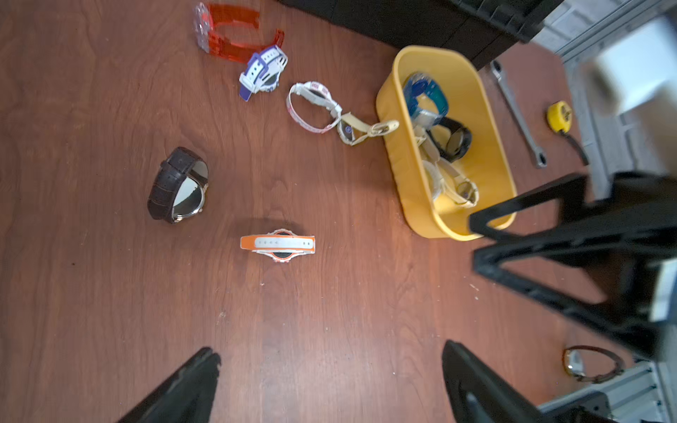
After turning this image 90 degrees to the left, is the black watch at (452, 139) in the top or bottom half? Top.
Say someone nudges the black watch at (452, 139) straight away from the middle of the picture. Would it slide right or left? Right.
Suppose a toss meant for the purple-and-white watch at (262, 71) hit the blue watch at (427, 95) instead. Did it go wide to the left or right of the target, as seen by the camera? Right.
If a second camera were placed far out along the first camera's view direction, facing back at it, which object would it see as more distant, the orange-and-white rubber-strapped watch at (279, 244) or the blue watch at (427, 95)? The orange-and-white rubber-strapped watch.
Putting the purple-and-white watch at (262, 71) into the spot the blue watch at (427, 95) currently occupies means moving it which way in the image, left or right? Right.
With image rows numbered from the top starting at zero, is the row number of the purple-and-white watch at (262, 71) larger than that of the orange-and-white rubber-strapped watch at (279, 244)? No.
